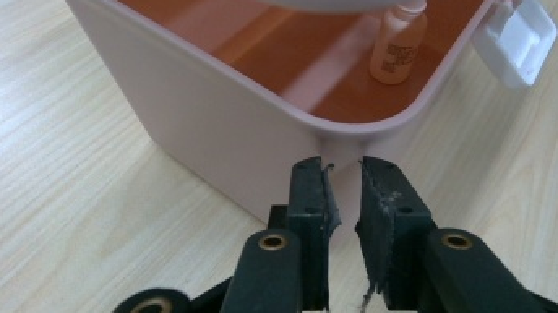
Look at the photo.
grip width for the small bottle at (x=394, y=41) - 29 millimeters
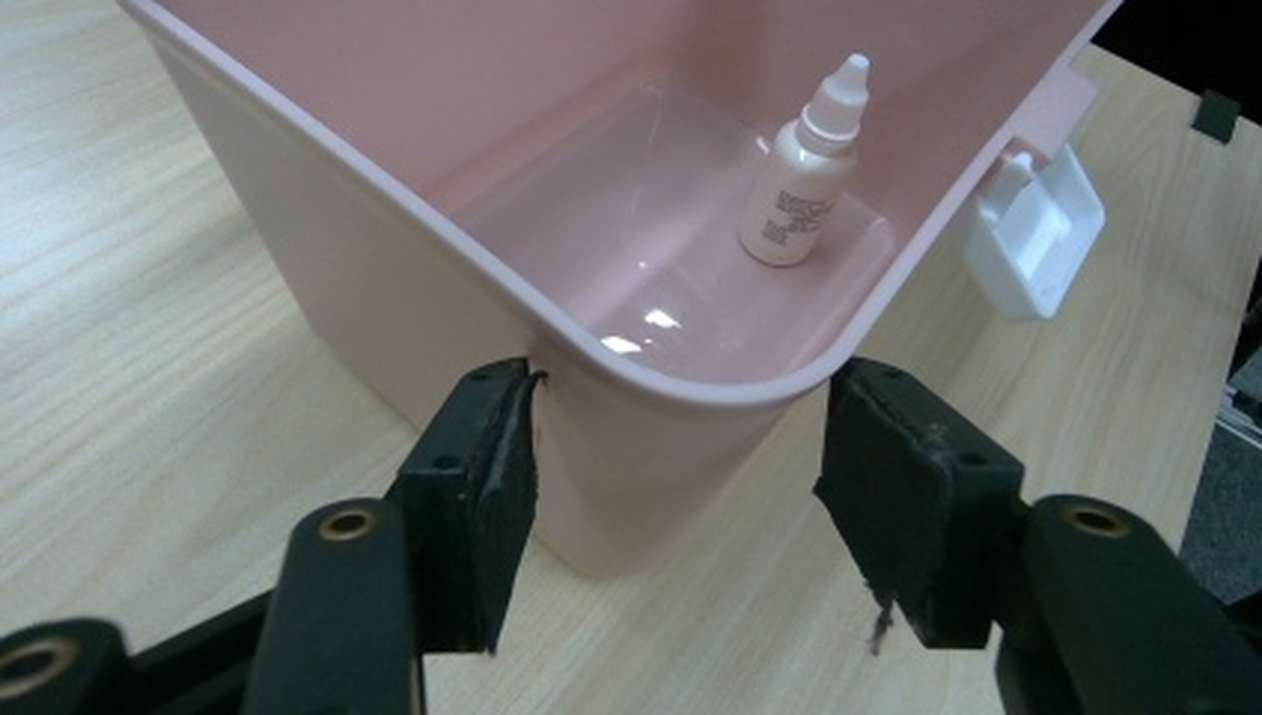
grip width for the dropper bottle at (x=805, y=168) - 28 millimeters
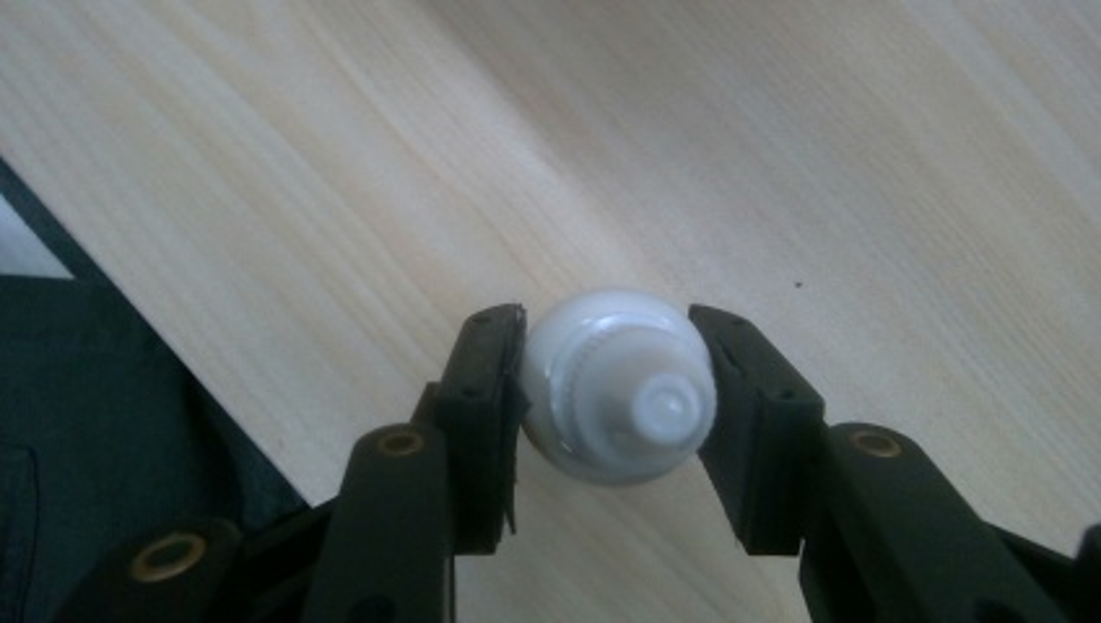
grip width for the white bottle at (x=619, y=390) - 28 millimeters
